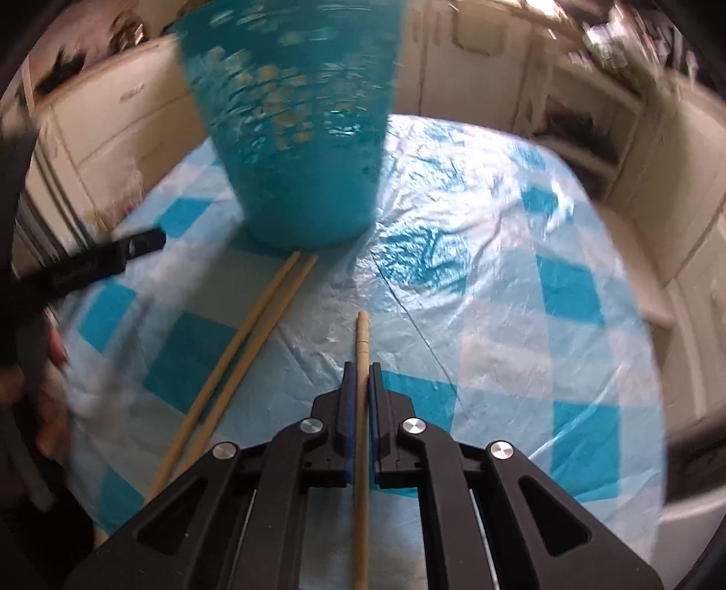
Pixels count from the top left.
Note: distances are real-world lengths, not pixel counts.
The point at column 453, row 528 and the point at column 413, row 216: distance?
19.6 cm
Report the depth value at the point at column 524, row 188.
23.5 cm
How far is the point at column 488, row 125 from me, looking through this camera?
83.7 cm
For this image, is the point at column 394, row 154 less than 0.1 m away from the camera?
no
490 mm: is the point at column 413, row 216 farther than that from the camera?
no
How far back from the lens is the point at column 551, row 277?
17.0 cm
